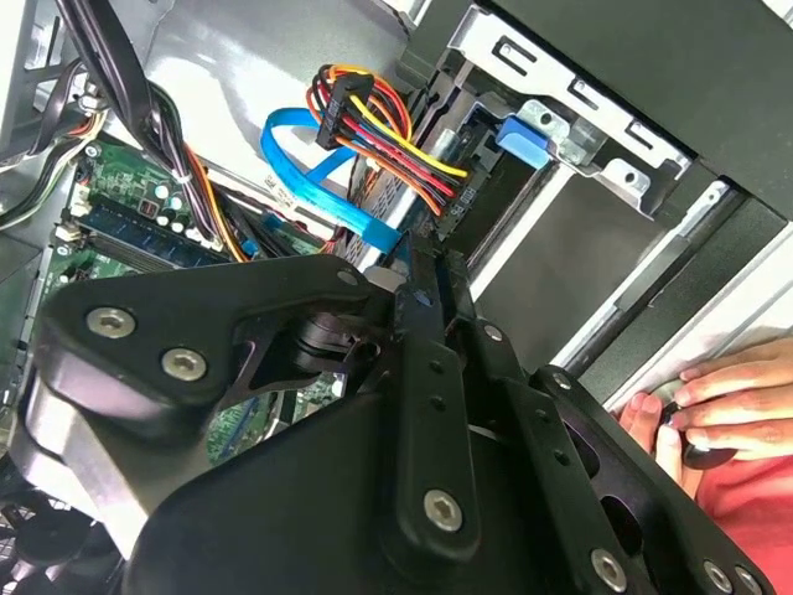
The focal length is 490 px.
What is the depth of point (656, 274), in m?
0.166
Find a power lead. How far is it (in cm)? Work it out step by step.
Position in the image: (359, 86)
Edges: (323, 146), (359, 74)
Span in pixels = √((359 − 323)² + (146 − 74)²) = 80 px
Real span ≈ 2.5 cm
Distance = focal length × real span / span in pixels = 490 × 2.5 / 80 = 15.3 cm
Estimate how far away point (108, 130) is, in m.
0.286
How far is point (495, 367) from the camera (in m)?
0.115
